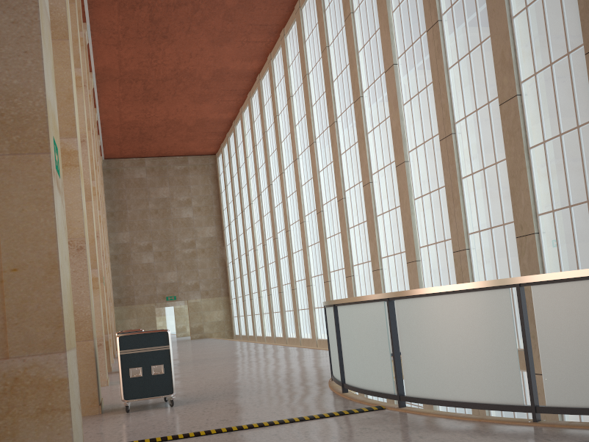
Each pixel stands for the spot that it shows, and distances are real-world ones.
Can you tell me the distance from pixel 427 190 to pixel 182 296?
41686mm

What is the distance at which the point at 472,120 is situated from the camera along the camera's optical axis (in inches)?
745

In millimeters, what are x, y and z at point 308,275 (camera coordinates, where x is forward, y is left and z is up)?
(35335, -741, -2990)

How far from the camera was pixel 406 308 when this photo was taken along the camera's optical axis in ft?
31.2

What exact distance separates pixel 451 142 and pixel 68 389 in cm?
1567

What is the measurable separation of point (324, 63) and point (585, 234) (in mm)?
18456

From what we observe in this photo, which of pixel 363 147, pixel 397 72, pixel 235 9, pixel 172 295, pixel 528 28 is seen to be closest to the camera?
pixel 528 28

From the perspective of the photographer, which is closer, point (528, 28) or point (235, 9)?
point (528, 28)

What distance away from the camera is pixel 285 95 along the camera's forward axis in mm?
37953

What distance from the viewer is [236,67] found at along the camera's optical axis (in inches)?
1647

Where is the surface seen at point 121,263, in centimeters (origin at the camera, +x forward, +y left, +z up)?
(5905, 1581, -386)

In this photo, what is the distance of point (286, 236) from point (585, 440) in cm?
3276

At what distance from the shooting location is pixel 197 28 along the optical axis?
35.8m

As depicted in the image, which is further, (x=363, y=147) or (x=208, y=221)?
(x=208, y=221)

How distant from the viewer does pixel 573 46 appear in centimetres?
1483

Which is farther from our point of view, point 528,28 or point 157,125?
point 157,125

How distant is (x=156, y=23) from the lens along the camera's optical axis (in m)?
34.8

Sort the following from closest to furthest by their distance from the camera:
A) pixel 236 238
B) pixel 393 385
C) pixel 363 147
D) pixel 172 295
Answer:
pixel 393 385 → pixel 363 147 → pixel 236 238 → pixel 172 295

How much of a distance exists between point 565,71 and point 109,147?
155 ft

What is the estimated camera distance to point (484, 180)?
18.5 metres

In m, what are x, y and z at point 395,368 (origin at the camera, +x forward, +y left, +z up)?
(9.72, -1.53, -2.23)

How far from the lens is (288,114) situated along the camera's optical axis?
37.7 meters

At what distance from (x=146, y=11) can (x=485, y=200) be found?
22.0 meters
